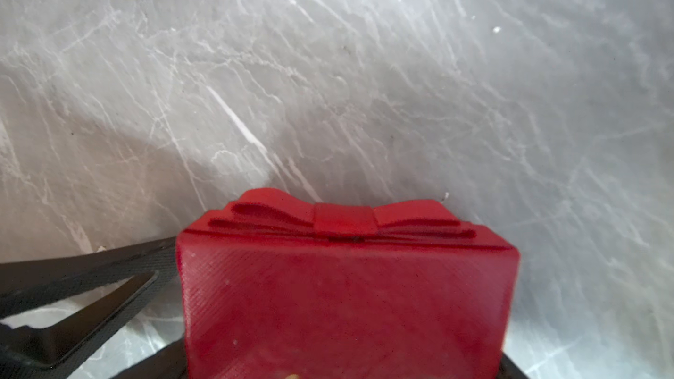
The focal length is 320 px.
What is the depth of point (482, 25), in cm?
10.1
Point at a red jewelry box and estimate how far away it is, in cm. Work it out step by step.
Pixel: (347, 308)
Edge pixels: (186, 330), (504, 330)
Apparent size = 504 - 186 = 318 px
Real size ≈ 8.1 cm
Depth = focal length · real size / apparent size = 320 · 8.1 / 318 = 8.2 cm
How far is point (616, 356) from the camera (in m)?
0.110
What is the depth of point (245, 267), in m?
0.078
